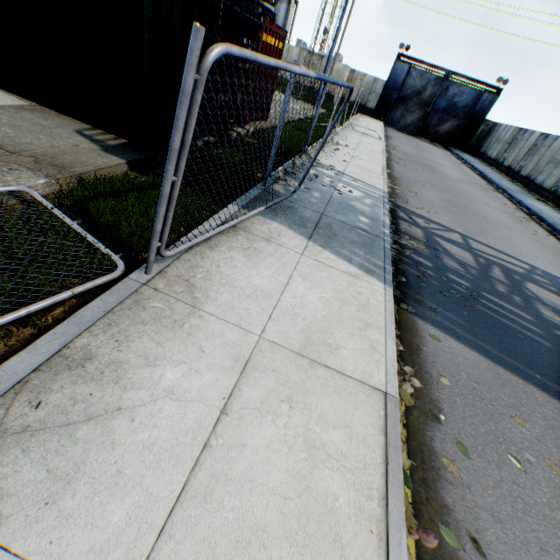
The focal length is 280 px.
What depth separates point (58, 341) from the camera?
86.8 inches

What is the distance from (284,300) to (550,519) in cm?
306

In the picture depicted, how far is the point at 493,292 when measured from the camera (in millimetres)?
5609

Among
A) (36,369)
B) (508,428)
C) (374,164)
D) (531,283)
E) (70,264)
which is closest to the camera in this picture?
(36,369)

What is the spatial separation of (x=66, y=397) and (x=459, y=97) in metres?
39.7

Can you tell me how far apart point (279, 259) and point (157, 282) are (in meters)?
1.67

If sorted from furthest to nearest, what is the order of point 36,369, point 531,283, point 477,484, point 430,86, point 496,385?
point 430,86, point 531,283, point 496,385, point 477,484, point 36,369

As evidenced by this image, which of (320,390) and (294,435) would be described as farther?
(320,390)

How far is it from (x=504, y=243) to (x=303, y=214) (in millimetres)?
7083

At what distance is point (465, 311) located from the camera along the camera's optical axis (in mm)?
4746

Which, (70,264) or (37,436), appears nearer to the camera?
(37,436)

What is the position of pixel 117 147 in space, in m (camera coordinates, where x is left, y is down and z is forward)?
(3.17, -2.59, 5.46)

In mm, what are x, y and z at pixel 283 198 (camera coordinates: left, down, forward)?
(-74, -1544, 5285)

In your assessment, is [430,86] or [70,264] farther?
[430,86]

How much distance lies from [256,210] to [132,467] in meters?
3.67

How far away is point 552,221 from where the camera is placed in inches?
498

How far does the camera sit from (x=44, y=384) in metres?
1.95

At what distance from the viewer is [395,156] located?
52.9ft

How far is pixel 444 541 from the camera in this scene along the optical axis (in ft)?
6.79

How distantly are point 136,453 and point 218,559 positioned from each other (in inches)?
30.0

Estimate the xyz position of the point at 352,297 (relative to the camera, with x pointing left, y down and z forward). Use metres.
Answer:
(-0.97, 0.24, 3.77)

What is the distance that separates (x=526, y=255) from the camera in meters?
8.17

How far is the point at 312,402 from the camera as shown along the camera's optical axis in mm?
2418
